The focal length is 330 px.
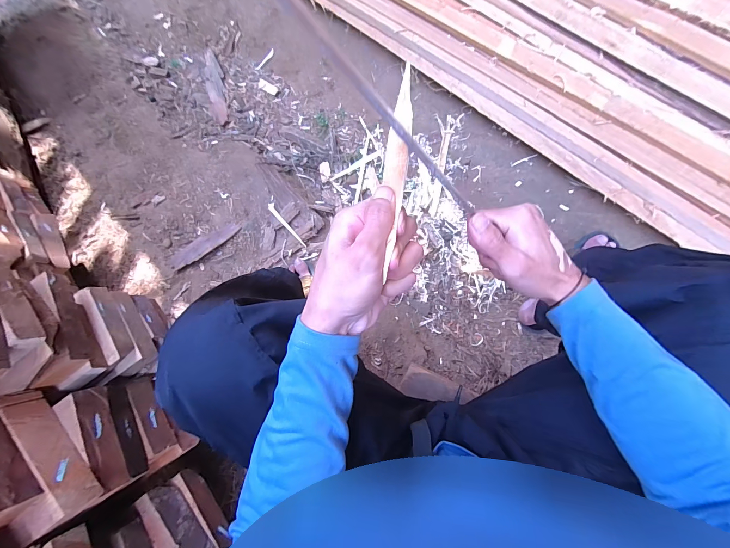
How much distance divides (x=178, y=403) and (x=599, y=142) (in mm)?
754

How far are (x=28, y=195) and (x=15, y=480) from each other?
574 millimetres

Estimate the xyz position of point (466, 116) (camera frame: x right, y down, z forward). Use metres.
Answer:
(0.248, -0.382, 0.796)

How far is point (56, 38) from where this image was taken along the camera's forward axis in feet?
3.31

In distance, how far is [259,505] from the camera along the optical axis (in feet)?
0.90

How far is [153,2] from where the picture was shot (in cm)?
110.8

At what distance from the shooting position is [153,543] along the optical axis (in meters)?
0.41

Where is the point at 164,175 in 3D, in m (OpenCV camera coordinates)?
(-0.572, -0.280, 0.926)

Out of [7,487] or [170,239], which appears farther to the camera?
[170,239]

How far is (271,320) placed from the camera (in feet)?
1.01

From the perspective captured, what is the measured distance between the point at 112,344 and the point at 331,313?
14.93 inches

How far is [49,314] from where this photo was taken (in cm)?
38.7

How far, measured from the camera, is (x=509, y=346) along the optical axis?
79.9cm

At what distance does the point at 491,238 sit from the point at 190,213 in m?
0.83

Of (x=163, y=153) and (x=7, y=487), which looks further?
(x=163, y=153)

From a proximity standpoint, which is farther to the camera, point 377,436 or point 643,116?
point 643,116

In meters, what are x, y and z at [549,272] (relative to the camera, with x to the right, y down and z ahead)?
(0.170, -0.001, 0.301)

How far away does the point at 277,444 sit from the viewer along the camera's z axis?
0.896 ft

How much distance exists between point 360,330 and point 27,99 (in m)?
1.30

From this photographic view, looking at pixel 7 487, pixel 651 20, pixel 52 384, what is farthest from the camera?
pixel 651 20

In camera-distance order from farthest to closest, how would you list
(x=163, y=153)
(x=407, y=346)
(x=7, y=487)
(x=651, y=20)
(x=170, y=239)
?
(x=163, y=153) → (x=170, y=239) → (x=407, y=346) → (x=651, y=20) → (x=7, y=487)

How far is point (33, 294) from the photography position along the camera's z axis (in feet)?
1.27

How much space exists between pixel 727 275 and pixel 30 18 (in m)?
1.75
